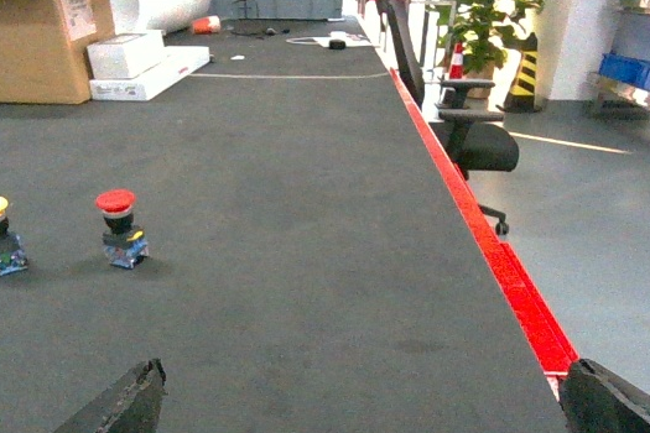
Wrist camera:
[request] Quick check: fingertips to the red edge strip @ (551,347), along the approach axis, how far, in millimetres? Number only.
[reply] 272
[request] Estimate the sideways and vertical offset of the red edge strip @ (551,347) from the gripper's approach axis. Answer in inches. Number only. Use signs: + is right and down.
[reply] 7.8, 8.6
